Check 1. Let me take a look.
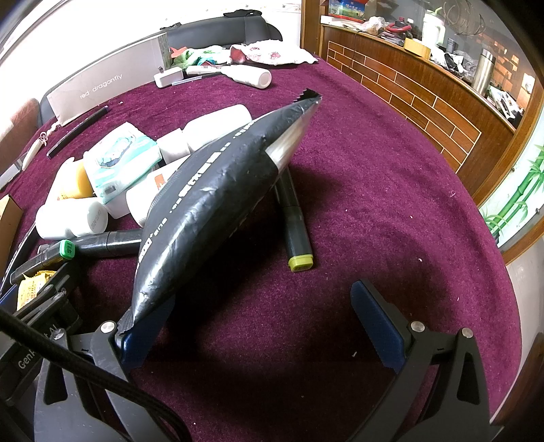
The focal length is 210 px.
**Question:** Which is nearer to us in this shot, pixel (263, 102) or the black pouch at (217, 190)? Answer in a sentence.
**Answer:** It looks like the black pouch at (217, 190) is nearer.

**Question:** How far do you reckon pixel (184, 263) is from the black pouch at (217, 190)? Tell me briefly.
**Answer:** Approximately 2.9 cm.

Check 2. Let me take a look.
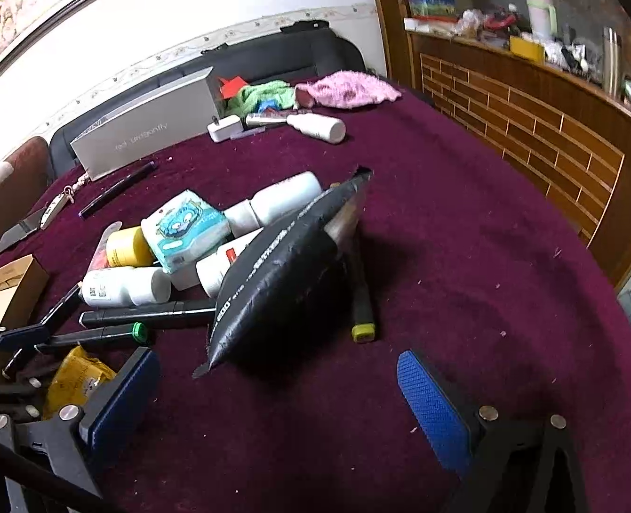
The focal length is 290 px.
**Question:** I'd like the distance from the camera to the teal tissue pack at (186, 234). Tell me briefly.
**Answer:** Estimated at 19.1 cm.

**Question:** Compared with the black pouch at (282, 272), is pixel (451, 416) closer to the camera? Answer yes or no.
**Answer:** Yes

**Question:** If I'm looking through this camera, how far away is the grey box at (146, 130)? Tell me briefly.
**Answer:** Maybe 40.1 cm.

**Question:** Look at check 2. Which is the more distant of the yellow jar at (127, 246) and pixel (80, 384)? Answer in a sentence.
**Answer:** The yellow jar at (127, 246) lies farther out.

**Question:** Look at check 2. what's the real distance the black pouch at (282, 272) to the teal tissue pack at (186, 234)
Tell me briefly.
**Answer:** Roughly 9.9 cm.

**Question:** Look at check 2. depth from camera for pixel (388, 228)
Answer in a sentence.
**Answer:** It's about 22.3 cm away.

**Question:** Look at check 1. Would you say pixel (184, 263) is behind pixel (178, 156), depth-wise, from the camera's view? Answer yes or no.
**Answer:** No

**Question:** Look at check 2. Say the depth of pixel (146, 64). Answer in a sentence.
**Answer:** The depth is 116.2 cm.

